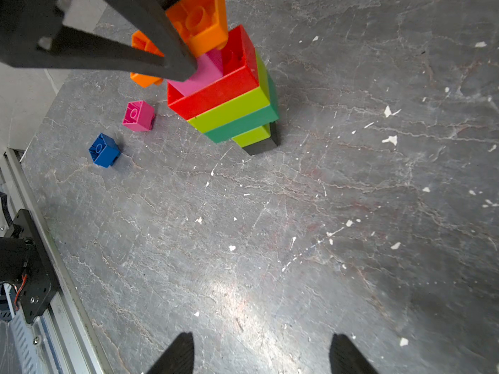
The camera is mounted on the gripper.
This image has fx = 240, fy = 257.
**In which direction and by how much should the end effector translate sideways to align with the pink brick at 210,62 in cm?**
3.5 centimetres left.

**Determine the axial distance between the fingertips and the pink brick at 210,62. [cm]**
Approx. 10.1 centimetres.

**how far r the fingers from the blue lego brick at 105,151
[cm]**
Approx. 35.2 centimetres.

